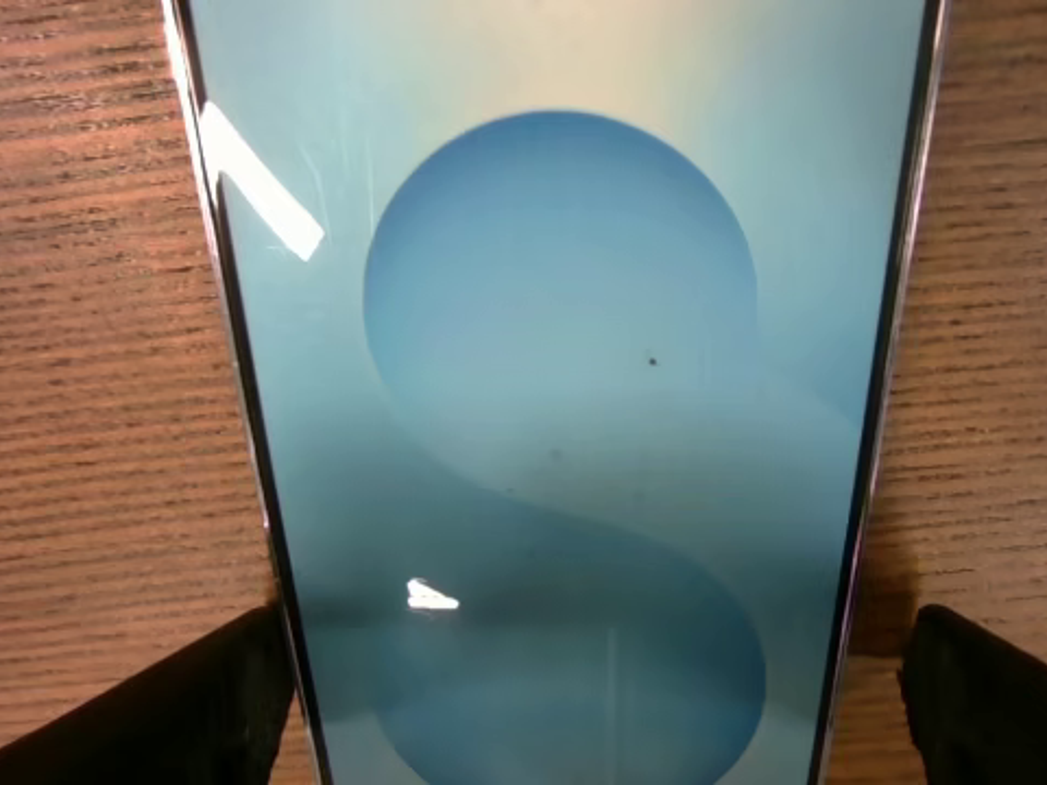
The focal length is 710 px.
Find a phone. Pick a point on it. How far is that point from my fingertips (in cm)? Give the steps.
Where the fingertips would meet: pixel (598, 644), depth ≈ 9.5 cm
Phone: pixel (563, 199), depth ≈ 7.4 cm
Forward = object depth - fingertip depth = 7.4 - 9.5 = -2.1 cm
Right of the fingertips ≈ -0.3 cm
Down from the fingertips ≈ -5.4 cm
Distance = √(forward² + right² + down²) = √((-2.1)² + (-0.3)² + (-5.4)²) = 5.8 cm
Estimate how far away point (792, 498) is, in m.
0.088
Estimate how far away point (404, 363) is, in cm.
8.0
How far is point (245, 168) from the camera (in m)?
0.073
